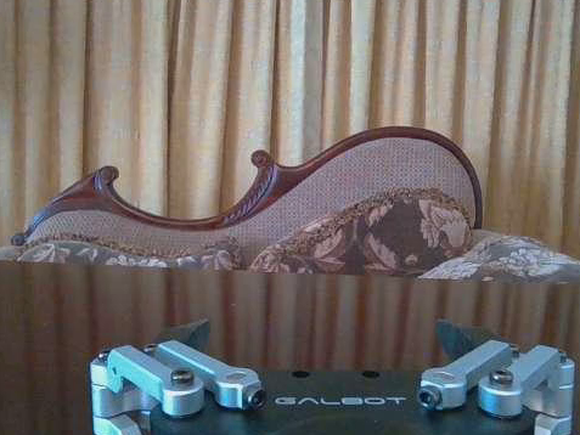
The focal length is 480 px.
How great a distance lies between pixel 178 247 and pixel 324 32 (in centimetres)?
123.3

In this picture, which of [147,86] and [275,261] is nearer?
[275,261]

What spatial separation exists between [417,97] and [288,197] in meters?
0.933

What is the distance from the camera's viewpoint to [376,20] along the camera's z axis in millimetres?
2182

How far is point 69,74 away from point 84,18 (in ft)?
0.860

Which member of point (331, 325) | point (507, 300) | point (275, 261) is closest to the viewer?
point (331, 325)

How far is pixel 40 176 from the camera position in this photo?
227.5 cm

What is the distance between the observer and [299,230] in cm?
153.6

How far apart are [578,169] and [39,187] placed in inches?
101.83

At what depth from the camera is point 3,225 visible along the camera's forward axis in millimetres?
2301

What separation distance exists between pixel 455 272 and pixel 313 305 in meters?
0.837

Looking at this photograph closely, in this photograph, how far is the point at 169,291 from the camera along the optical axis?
0.459m

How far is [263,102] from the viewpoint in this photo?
86.23 inches

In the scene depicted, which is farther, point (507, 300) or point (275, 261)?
point (275, 261)

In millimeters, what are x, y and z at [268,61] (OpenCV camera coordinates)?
(-98, -713, 2173)

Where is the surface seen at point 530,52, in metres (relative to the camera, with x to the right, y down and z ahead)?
(1.131, -0.775, 2.196)

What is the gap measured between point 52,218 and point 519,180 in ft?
6.700

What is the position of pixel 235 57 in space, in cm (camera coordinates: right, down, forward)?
(-25.0, -73.8, 220.2)

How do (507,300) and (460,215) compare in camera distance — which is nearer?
(507,300)

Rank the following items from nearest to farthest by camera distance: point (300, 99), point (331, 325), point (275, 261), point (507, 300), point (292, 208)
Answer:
point (331, 325) < point (507, 300) < point (275, 261) < point (292, 208) < point (300, 99)

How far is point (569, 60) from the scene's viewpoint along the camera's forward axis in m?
2.149

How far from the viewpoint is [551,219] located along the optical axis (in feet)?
7.212

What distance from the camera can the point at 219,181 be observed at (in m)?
2.252
